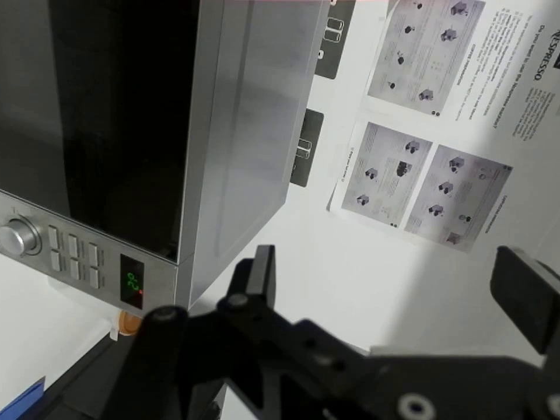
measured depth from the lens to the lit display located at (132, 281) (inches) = 15
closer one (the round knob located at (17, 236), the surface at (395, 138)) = round knob located at (17, 236)
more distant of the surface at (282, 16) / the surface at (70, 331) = surface at (70, 331)
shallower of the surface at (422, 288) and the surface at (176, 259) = surface at (176, 259)
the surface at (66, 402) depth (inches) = 29
